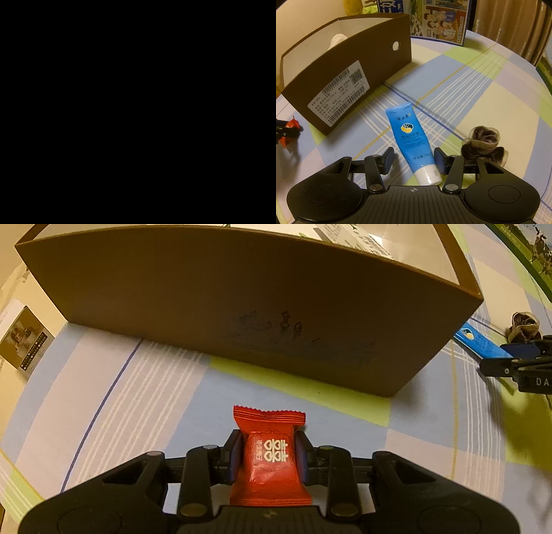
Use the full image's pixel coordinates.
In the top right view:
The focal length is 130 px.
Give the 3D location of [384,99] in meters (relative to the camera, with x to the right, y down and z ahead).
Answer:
(-0.051, -0.033, 0.224)

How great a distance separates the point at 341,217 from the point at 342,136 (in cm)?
17.5

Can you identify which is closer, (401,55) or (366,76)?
(366,76)

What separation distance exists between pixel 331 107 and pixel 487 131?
0.721ft

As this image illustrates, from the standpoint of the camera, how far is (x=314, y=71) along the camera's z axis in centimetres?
11.7

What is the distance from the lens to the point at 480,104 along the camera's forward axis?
212 mm

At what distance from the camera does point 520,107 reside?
204 mm

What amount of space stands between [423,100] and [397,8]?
0.312 m

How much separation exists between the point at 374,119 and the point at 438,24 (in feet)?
1.037

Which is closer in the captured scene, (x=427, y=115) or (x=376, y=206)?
(x=376, y=206)

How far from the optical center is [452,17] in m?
0.257

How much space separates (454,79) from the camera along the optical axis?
0.248m

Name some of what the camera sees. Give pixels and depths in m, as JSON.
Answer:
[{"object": "dark hair scrunchie", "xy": [483, 142], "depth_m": 0.124}, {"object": "blue hand cream tube", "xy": [409, 138], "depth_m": 0.143}]

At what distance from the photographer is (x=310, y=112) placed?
0.459 ft

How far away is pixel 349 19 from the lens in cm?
27.8

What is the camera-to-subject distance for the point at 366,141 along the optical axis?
181 millimetres

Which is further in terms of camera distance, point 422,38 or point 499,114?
point 422,38

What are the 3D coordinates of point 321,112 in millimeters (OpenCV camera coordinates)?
(-138, -8, 156)
